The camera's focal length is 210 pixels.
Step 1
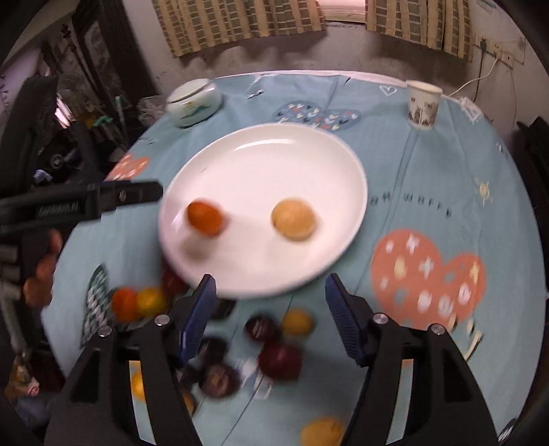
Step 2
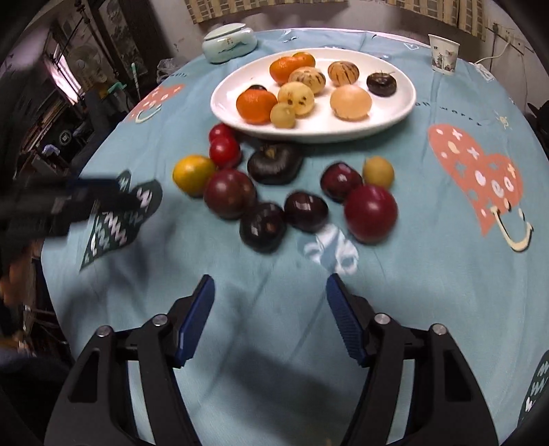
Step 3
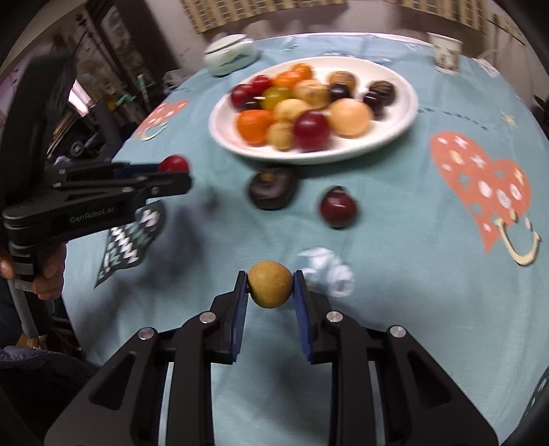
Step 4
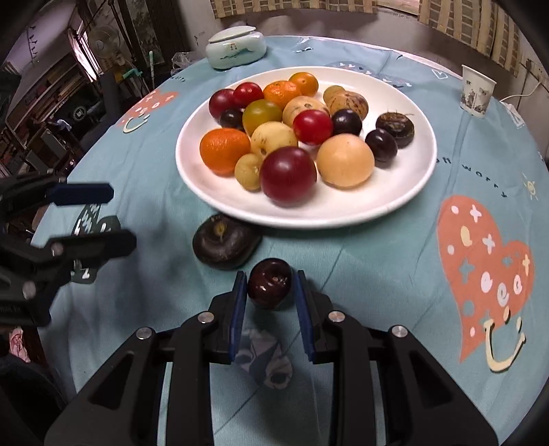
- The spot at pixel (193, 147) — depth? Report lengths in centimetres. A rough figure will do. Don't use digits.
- Nineteen centimetres
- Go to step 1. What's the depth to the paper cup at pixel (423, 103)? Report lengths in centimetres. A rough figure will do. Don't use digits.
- Twenty-four centimetres
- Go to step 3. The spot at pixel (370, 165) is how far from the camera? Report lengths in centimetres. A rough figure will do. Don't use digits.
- Seventeen centimetres
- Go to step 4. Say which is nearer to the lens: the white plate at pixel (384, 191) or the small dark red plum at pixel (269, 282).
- The small dark red plum
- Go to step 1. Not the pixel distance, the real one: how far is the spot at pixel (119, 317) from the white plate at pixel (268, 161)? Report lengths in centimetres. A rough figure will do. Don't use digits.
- Twenty-nine centimetres
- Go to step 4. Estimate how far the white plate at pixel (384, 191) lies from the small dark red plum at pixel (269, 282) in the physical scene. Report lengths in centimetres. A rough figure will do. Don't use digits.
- Eleven centimetres
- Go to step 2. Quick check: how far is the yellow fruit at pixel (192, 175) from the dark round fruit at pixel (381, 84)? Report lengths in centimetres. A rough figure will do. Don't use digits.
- Twenty-four centimetres
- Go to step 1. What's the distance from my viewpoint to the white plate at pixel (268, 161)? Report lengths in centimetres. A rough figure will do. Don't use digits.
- Twenty-nine centimetres
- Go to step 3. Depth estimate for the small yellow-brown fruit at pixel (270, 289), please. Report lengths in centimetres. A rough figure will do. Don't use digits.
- Eleven centimetres
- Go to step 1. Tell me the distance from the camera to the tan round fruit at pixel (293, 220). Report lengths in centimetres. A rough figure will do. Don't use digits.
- Twenty centimetres
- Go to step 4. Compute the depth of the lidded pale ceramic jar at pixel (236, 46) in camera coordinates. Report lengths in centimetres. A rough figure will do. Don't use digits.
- Thirty-one centimetres
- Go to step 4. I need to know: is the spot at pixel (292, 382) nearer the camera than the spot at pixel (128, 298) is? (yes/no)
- Yes
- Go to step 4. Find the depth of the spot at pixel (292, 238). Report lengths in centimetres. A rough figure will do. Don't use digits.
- Fifteen centimetres
